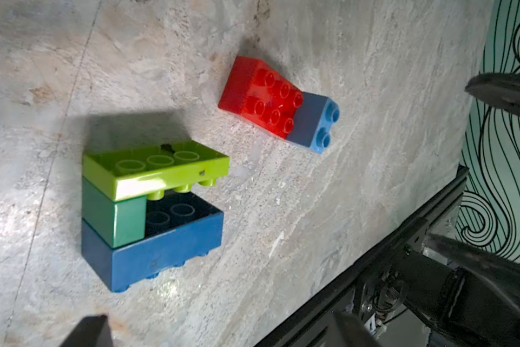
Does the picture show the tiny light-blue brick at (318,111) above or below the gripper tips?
above

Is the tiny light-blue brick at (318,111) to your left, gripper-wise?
no

